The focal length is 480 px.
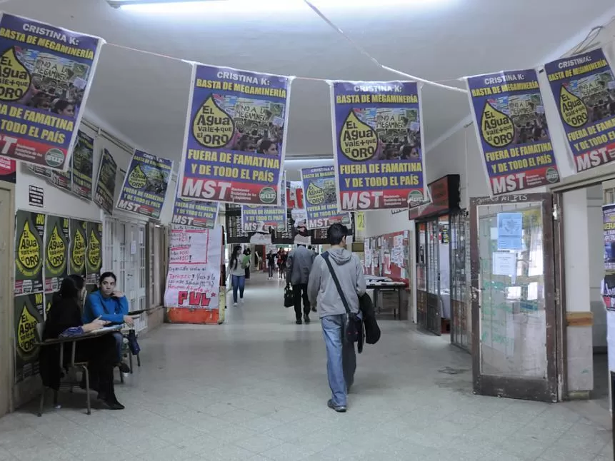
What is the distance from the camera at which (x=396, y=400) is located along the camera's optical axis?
4610mm

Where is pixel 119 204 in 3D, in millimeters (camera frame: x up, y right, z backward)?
(370, -2669, -6763)

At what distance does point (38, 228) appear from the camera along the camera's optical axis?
4902 millimetres

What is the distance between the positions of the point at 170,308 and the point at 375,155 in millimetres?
7011

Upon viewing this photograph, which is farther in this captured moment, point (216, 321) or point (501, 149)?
point (216, 321)

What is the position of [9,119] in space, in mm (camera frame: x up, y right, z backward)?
(718, -1926, -3068)

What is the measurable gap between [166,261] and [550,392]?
7.82 metres

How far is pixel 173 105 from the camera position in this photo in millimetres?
5906

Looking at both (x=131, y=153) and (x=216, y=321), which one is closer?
(x=131, y=153)

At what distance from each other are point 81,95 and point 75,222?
9.80 ft

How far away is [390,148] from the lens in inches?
161

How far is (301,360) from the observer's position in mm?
6324

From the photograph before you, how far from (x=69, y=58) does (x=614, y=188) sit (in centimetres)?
411

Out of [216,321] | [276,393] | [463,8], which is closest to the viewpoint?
[463,8]

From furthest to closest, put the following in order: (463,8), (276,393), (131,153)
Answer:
1. (131,153)
2. (276,393)
3. (463,8)

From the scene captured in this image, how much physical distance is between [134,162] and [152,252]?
2918mm

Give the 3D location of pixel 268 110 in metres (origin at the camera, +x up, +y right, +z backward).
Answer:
(0.95, -0.31, -3.79)

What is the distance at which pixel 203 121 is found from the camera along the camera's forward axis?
145 inches

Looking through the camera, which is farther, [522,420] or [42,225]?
[42,225]

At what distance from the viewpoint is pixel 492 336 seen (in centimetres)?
495

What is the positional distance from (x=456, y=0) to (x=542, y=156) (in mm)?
1399

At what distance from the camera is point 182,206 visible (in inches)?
302

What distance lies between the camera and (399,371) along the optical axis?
5719 millimetres
